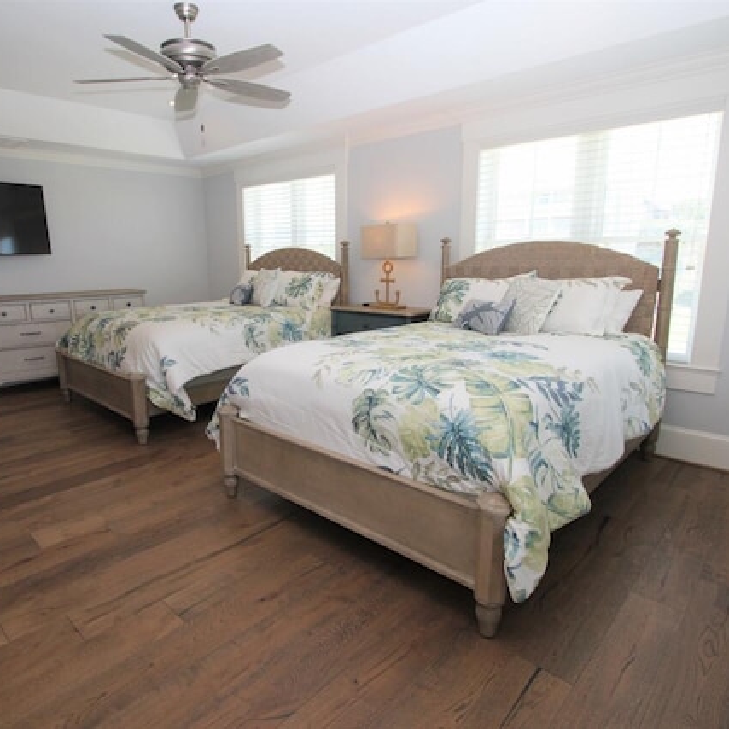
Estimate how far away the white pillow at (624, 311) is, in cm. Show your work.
Edge pixels: (632, 288), (610, 334)
Actual span ≈ 30.5 cm
Span in pixels = √((632 - 610)² + (334 - 288)²) = 51 px
Focal length ≈ 510 px
Distance = focal length × actual span / span in pixels = 510 × 30.5 / 51 = 305.0 cm
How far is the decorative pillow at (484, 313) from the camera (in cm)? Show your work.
Edge pixels: (454, 323), (515, 298)
Actual span ≈ 40.4 cm
Span in pixels = √((515 - 454)² + (323 - 298)²) = 66 px
Distance = focal length × actual span / span in pixels = 510 × 40.4 / 66 = 312.2 cm
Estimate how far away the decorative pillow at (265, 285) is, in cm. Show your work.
Edge pixels: (268, 269), (260, 305)
Actual span ≈ 35.8 cm
Span in pixels = √((268 - 260)² + (305 - 269)²) = 37 px
Distance = focal length × actual span / span in pixels = 510 × 35.8 / 37 = 493.5 cm
